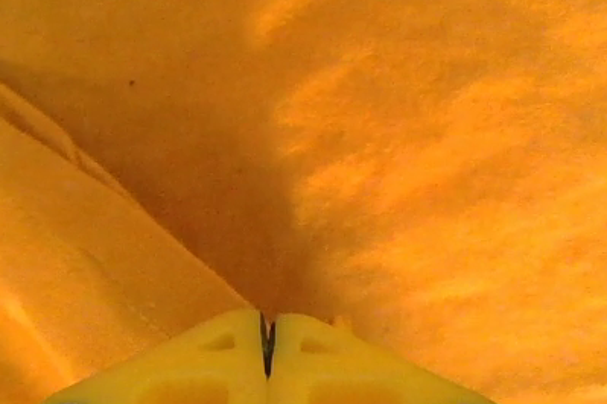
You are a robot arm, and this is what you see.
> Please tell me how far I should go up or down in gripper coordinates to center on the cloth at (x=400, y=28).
up 34 millimeters
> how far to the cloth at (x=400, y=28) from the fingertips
74 millimeters
